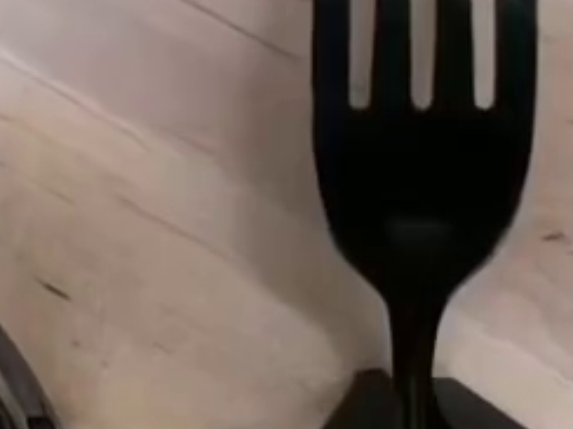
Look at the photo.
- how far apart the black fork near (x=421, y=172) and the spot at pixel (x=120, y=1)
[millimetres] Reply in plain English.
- Straight line: 36 millimeters.
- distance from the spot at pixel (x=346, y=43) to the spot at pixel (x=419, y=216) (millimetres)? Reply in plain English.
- 20 millimeters or so.
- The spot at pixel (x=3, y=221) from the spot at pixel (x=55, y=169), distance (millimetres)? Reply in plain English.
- Roughly 10 millimeters in a straight line.
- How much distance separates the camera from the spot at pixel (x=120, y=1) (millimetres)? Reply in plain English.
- I'd estimate 82 millimeters.
